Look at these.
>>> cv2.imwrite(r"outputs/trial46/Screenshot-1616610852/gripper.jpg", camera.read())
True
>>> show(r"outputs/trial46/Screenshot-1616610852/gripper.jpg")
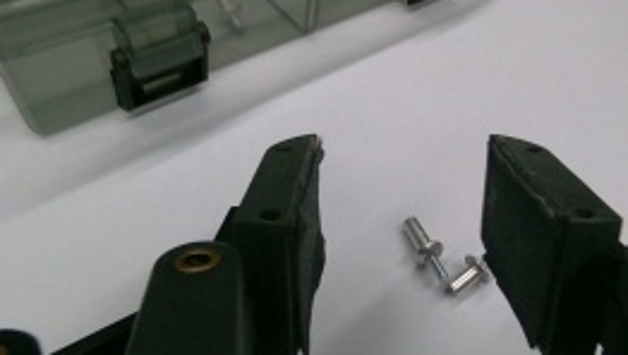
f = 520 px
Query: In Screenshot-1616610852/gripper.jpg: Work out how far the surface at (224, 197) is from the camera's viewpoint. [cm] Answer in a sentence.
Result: From the lens, the surface at (224, 197) is about 15.1 centimeters away.
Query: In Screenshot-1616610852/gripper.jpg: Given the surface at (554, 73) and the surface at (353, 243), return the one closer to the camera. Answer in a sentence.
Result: Measured from the camera, the closer of the surface at (554, 73) and the surface at (353, 243) is the surface at (353, 243).
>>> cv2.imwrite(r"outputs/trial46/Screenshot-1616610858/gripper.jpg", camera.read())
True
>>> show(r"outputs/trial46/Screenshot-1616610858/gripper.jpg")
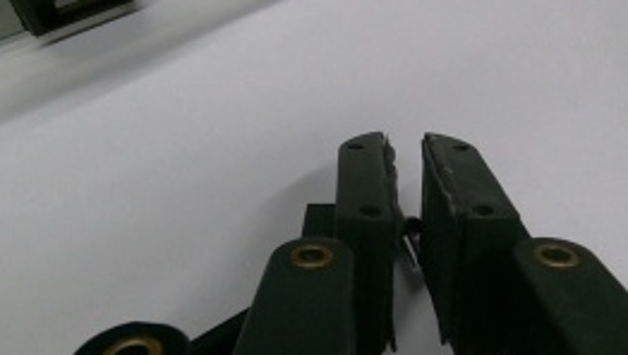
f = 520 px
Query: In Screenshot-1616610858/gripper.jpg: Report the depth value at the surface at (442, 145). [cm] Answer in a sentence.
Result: The photo places the surface at (442, 145) at a depth of 9.3 centimeters.
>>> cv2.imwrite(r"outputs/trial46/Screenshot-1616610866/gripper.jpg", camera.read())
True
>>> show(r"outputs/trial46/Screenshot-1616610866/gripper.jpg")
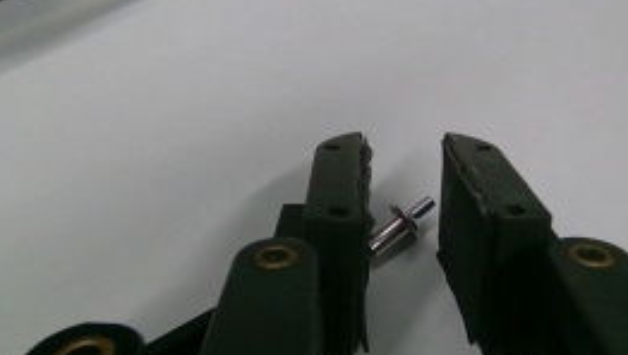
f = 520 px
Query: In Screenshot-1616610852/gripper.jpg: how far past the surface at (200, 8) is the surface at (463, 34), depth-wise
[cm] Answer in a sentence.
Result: Taking the surface at (200, 8) as the reference, the surface at (463, 34) is farther away by 5.4 centimeters.
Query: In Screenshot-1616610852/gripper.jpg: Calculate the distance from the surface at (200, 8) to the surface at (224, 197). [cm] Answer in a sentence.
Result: Going straight from the surface at (200, 8) to the surface at (224, 197) covers 5.5 centimeters.
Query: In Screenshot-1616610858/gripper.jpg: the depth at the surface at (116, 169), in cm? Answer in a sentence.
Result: The surface at (116, 169) sits 11.4 centimeters from the camera.
